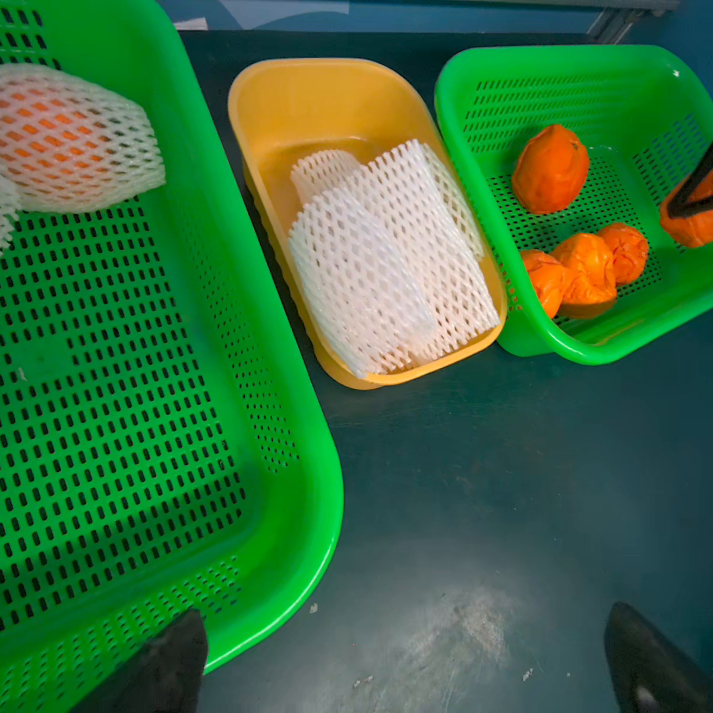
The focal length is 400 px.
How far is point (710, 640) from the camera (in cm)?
40.9
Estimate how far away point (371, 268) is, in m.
0.240
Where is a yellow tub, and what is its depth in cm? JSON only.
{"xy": [303, 105], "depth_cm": 32.5}
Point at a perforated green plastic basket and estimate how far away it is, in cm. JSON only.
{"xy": [624, 95], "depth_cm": 44.7}
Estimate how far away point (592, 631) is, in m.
0.360
